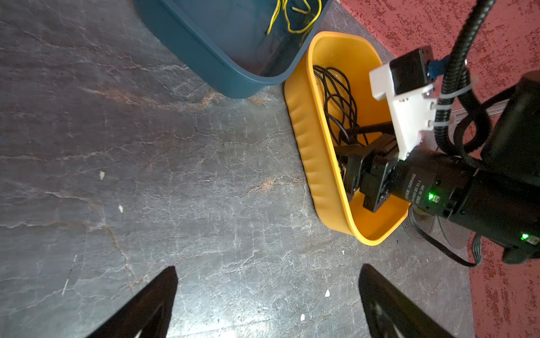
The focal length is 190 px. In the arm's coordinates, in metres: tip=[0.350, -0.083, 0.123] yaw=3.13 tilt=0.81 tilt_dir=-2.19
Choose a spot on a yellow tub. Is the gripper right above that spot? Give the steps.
Yellow tub: pixel (304, 152)
Going straight down, the gripper lands at: (206, 240)
Offset right in the image ≈ 0.117 m
Offset up in the image ≈ 0.095 m
Image right, in the arm's axes = (cos(yaw), sin(yaw)) = (cos(3.13), sin(3.13)) = (-1.000, 0.012)
Image up, in the arm's axes = (-sin(yaw), cos(yaw)) = (-0.012, -1.000)
Move = offset right · image right + offset up · image up = 0.117 · (-1.000, 0.012) + 0.095 · (-0.012, -1.000) = (-0.118, -0.094) m
Target = tip + move = (0.350, -0.083) + (-0.118, -0.094) = (0.232, -0.177) m
Distance to move = √((-0.118)² + (-0.094)²) = 0.151 m
Lined up (within 0.02 m)? 0.151 ≥ 0.02, so no
